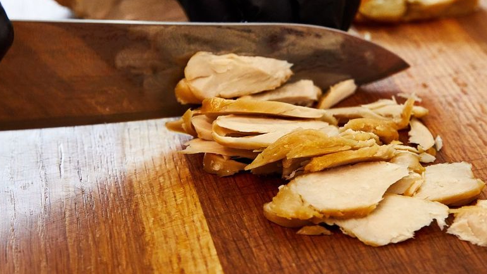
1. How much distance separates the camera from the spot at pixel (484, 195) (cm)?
45.0 cm
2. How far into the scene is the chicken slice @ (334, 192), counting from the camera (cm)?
43.2 cm
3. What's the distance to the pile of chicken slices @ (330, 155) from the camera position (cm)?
44.1 cm
